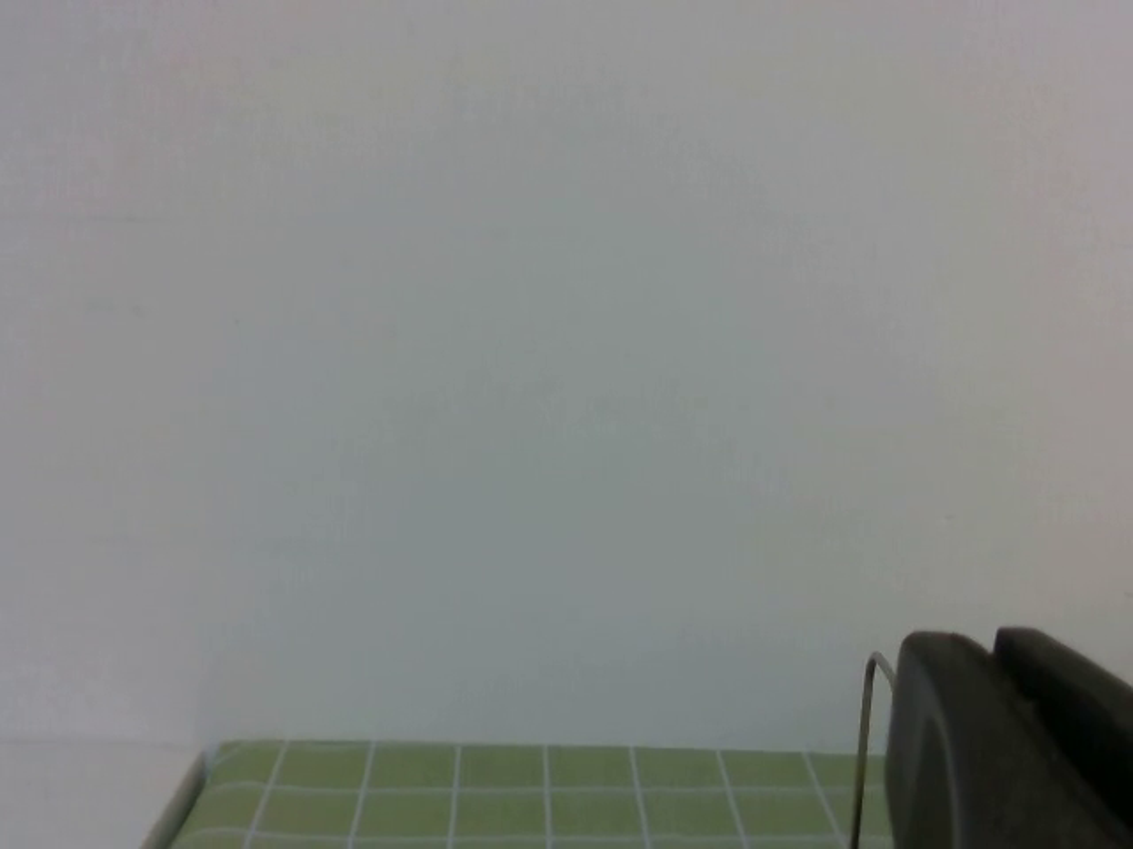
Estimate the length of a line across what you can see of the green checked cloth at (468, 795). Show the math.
Real size ≈ 35.4 cm
Endpoints: (200, 795), (850, 795)
Apparent size = 850 - 200 = 650 px
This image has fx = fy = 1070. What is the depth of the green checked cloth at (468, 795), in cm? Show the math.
Distance from the camera = focal length * real size / apparent size = 1070 * 35.4 / 650 = 58.3 cm
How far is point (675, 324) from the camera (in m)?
0.548
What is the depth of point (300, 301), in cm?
54.7
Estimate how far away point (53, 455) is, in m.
0.574
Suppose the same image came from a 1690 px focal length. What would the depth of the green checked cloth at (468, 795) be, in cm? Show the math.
Distance from the camera = focal length * real size / apparent size = 1690 * 35.4 / 650 = 92.0 cm
